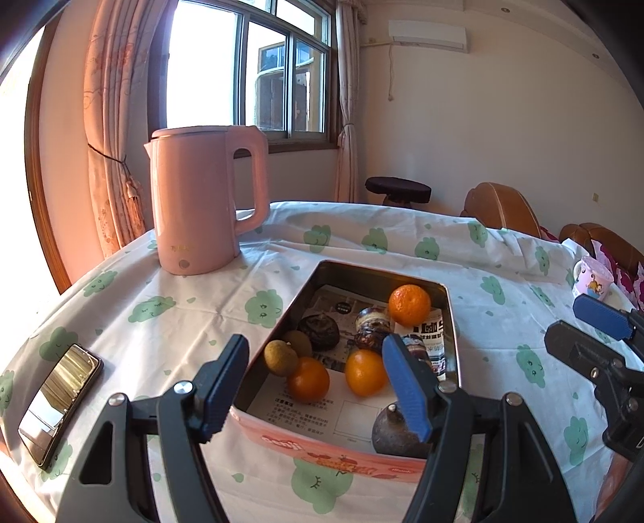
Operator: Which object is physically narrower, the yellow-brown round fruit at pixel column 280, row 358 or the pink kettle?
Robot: The yellow-brown round fruit
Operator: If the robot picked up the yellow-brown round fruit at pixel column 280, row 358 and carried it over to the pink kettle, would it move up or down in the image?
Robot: Up
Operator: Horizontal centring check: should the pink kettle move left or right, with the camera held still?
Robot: Right
